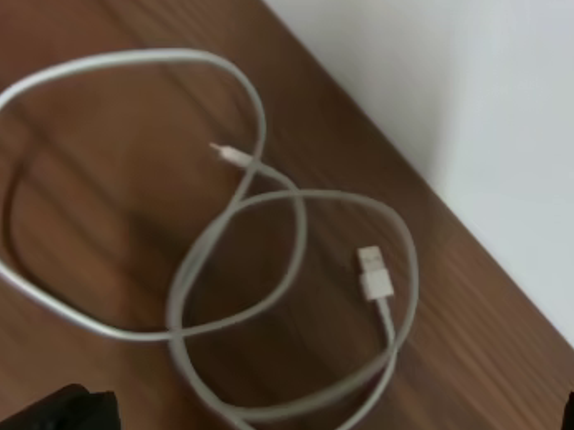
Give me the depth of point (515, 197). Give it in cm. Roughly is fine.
27
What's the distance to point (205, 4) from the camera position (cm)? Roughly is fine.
29
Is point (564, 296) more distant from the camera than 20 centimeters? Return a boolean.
true
